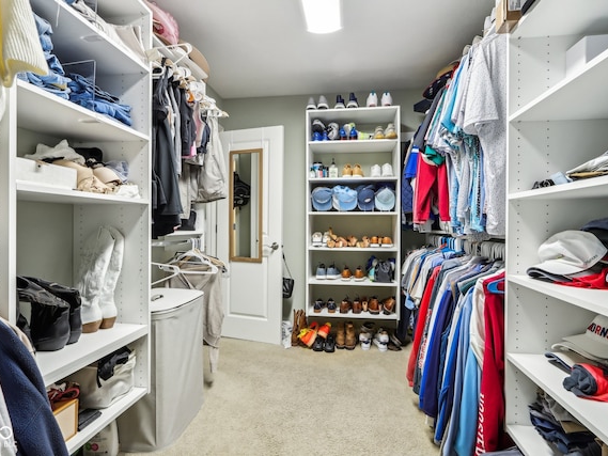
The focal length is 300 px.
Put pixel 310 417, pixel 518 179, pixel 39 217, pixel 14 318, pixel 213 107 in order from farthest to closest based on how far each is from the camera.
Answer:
pixel 213 107 → pixel 310 417 → pixel 39 217 → pixel 518 179 → pixel 14 318

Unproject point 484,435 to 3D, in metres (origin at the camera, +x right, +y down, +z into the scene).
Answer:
(0.66, 0.76, 1.07)

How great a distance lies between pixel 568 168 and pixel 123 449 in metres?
2.24

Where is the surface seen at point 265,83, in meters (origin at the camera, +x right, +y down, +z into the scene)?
(-0.36, -1.37, 2.83)

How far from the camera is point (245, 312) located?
2.85m

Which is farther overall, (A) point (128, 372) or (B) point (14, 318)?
(A) point (128, 372)

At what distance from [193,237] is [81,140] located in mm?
1074

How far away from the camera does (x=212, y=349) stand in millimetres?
2006

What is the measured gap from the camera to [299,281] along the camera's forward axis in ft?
10.2

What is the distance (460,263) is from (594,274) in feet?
2.48

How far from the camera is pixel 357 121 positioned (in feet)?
9.71

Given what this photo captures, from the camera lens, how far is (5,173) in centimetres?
80

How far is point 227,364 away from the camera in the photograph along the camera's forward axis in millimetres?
2339

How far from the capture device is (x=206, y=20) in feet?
6.33

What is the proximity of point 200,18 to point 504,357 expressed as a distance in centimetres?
244

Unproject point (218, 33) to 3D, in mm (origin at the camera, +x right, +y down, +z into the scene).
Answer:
(-591, -1350, 2067)

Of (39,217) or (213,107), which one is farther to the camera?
(213,107)

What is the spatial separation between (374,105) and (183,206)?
6.20ft

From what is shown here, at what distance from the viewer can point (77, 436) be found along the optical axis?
1071mm

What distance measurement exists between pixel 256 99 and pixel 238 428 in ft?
9.46

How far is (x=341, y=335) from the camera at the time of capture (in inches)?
107

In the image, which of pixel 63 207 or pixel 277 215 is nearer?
pixel 63 207

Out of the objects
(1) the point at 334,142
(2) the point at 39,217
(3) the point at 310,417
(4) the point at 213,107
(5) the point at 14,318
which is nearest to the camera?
(5) the point at 14,318
